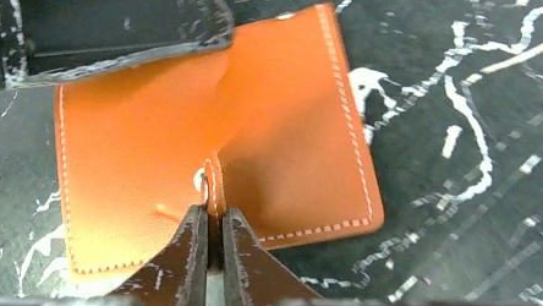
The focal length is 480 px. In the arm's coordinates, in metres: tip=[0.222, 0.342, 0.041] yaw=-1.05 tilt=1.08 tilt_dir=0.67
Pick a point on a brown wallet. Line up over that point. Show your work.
Brown wallet: pixel (257, 119)
Spot straight below the gripper: (216, 223)
Gap right in the picture ≈ 0.011 m
Gap up in the picture ≈ 0.035 m
Picture right, in the arm's axes = (cos(yaw), sin(yaw)) = (cos(-1.05), sin(-1.05)) = (0.498, -0.867)
Picture up, in the arm's axes = (-sin(yaw), cos(yaw)) = (0.867, 0.498)
Move = gap right × picture right + gap up × picture up = 0.011 × (0.498, -0.867) + 0.035 × (0.867, 0.498) = (0.036, 0.008) m
New position = tip + move = (0.222, 0.342) + (0.036, 0.008) = (0.258, 0.350) m
Distance to move = √(0.036² + 0.008²) = 0.037 m
Lined up before moving (within 0.02 m)? 0.037 ≥ 0.02, so no
